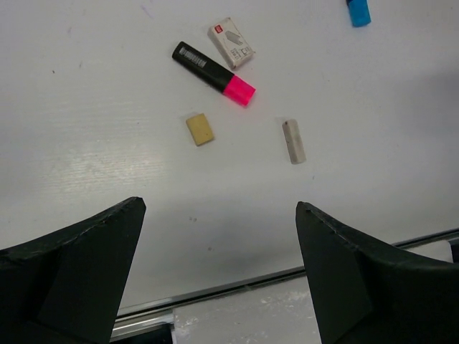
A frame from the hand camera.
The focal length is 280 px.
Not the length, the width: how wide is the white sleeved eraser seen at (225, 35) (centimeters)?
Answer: Around 3.2 cm across.
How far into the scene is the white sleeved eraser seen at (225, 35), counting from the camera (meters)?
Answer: It's roughly 0.333 m from the lens.
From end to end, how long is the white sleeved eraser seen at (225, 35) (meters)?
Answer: Probably 0.054 m.
